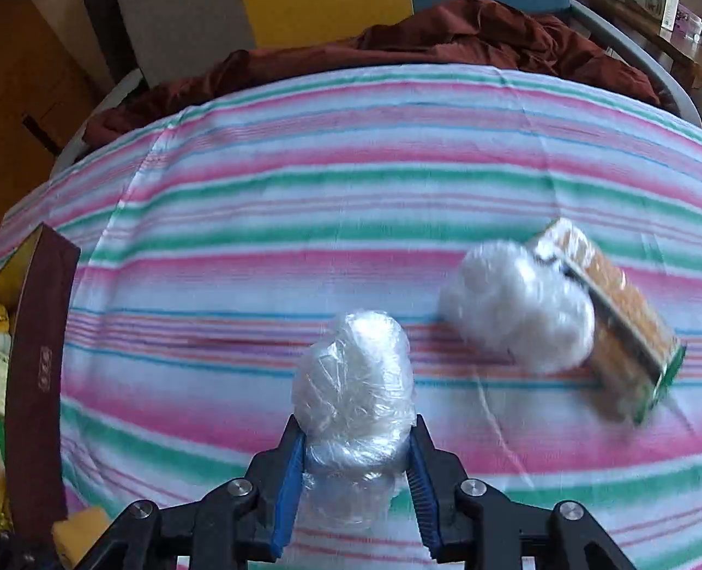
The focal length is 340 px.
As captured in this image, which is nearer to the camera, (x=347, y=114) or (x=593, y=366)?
(x=593, y=366)

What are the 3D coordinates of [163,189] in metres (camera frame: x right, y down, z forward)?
(-0.161, -0.089, 0.252)

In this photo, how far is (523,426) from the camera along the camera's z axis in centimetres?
12.2

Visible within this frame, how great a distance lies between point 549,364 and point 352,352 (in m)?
0.08

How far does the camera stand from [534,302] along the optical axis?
0.11 m

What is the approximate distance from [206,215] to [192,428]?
143 mm

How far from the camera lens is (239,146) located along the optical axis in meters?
0.25

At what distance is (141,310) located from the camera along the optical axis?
0.626 feet

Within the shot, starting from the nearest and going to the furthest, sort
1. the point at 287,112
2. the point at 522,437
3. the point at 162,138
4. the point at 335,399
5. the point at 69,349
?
the point at 335,399
the point at 522,437
the point at 69,349
the point at 287,112
the point at 162,138

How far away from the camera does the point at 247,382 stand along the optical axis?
6.09 inches

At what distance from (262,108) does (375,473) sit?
0.996ft

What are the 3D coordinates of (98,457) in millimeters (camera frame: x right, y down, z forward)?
(-162, 101, 146)

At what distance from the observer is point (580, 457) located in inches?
4.27

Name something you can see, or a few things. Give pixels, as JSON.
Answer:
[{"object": "dark open box", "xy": [32, 368]}, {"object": "crumpled dark red blanket", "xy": [444, 35]}]

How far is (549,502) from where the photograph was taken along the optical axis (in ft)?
0.34

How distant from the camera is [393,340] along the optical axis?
0.10 meters

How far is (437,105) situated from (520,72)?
0.404ft
